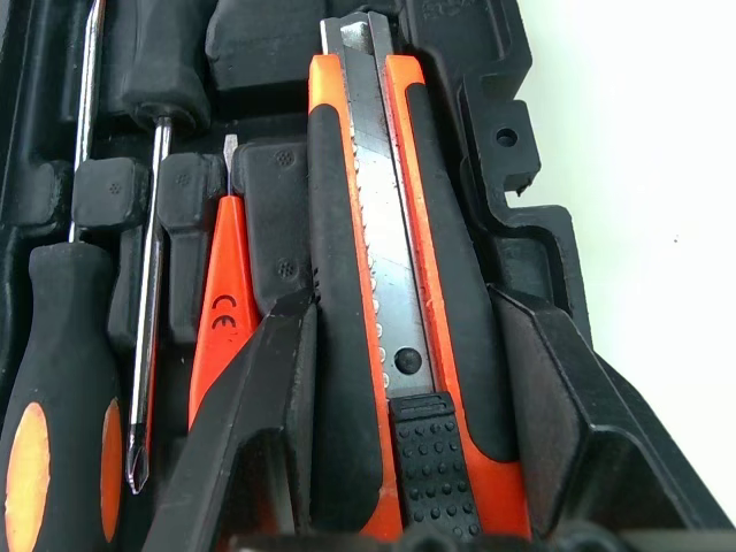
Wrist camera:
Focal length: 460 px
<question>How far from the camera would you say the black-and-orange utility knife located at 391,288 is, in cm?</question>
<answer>About 10.0 centimetres from the camera.</answer>
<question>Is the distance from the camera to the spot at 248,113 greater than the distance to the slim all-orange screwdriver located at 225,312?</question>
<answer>yes</answer>
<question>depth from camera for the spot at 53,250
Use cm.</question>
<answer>It's 10.8 centimetres away.</answer>
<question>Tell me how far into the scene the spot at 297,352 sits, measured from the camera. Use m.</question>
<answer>0.076 metres, roughly.</answer>
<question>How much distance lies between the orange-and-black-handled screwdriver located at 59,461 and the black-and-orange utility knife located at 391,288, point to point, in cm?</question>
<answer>I get 7.7 centimetres.</answer>
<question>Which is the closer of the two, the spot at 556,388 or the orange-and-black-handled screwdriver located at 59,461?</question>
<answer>That would be the spot at 556,388.</answer>
